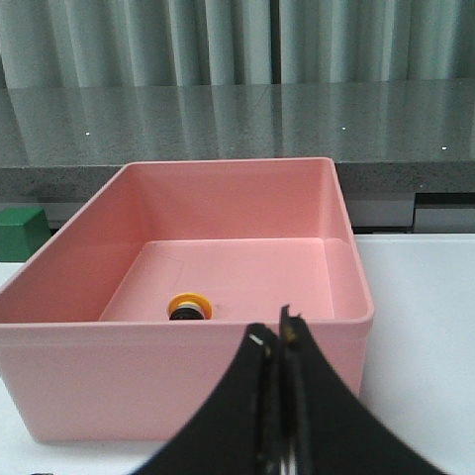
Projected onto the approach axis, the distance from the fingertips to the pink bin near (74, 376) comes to 152 millimeters.
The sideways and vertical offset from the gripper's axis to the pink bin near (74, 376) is 123 millimeters to the left and 122 millimeters down.
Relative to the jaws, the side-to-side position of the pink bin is 123 millimeters to the left.
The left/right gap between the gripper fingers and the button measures 71 millimeters to the left.
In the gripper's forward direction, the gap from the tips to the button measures 263 millimeters.
